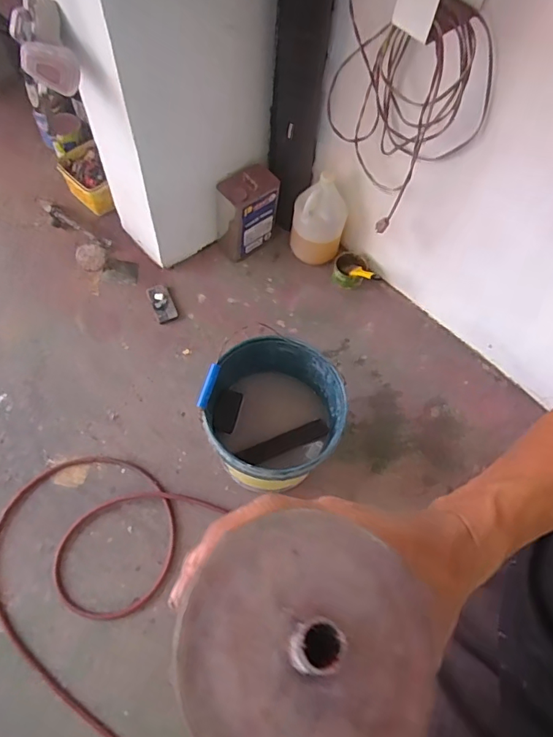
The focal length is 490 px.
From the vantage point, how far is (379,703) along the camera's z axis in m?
0.181

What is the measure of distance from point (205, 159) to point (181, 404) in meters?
0.718

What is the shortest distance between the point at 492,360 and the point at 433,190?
1.753 feet

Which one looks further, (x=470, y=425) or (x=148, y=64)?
(x=470, y=425)

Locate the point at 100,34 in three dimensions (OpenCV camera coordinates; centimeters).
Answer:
(-35.7, -68.0, 99.1)

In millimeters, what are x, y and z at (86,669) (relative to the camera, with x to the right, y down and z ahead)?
(-419, 666, 1077)

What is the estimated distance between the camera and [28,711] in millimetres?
1033

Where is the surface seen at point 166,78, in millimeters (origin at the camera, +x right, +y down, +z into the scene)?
(-261, -687, 1154)

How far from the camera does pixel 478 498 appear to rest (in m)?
0.291

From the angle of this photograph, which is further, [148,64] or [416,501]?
[416,501]

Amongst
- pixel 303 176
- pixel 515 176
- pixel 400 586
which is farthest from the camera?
pixel 303 176

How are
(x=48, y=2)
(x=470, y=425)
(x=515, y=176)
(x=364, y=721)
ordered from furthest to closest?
1. (x=470, y=425)
2. (x=515, y=176)
3. (x=48, y=2)
4. (x=364, y=721)

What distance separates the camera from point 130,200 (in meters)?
1.473

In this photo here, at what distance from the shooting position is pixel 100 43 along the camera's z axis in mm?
1013

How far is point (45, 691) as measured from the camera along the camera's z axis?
1051 millimetres

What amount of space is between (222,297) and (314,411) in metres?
0.535

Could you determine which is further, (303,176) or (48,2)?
(303,176)

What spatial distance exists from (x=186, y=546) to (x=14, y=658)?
424mm

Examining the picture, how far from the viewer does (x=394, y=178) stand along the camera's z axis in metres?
1.246

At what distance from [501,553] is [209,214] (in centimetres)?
147.0

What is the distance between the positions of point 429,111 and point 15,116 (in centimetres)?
176.7

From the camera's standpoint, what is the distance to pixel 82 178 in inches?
64.07

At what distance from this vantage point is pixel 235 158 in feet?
4.830
